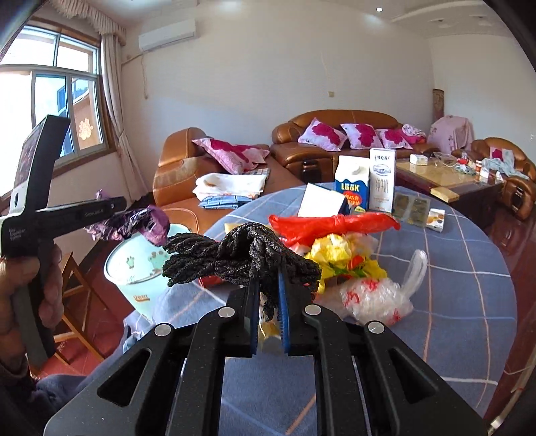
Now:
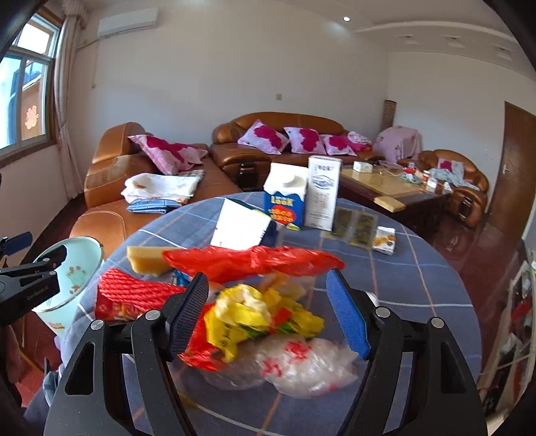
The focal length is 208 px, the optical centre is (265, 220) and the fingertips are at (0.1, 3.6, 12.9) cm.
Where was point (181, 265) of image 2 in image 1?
[283, 226]
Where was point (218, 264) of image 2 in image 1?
[311, 223]
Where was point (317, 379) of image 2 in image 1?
[385, 304]
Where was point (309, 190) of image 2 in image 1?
[371, 177]
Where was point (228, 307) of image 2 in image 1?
[321, 248]
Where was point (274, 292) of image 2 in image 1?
[351, 243]
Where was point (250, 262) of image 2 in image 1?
[334, 221]
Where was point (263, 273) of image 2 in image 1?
[342, 232]
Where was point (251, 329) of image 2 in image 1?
[336, 267]
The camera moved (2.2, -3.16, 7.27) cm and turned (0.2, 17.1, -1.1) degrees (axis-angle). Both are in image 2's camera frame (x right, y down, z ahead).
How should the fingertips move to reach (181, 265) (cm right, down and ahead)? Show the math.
In image 1: (283, 226)
Lens distortion: too large to triangulate
Depth by eye ≈ 16.1 cm
Right of the camera ≈ -7.0 cm
Down from the camera ≈ 3.8 cm
Offset = (right, down, depth) - fingertips = (-7.0, 3.8, 16.1) - (0.1, 3.6, 12.9) = (-7.1, 0.2, 3.2) cm
If I closed now, would that point be between the fingertips? no
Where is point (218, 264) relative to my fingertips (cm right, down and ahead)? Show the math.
In image 1: (311, 223)
Lens distortion: small
Without the rotation = (311, 223) rotated by (-0.2, -17.1, 1.1) degrees = (248, 224)
Parallax in y = 224 - 264 = -40 px
Pixels from centre = 224 - 220 = 4 px
Depth = (focal length × move down - pixels from centre × move ahead) / parallax = (208 × (-3.16) - 4 × 7.27) / (-40) = (-657.28 - 29.08) / (-40) = -686.36 / (-40) = 17.2 cm
Right of the camera ≈ -4.0 cm
Down from the camera ≈ 3.8 cm
Offset = (right, down, depth) - fingertips = (-4.0, 3.8, 17.2) - (0.1, 3.6, 12.9) = (-4.1, 0.2, 4.3) cm
If I closed now, would that point be between the fingertips? no
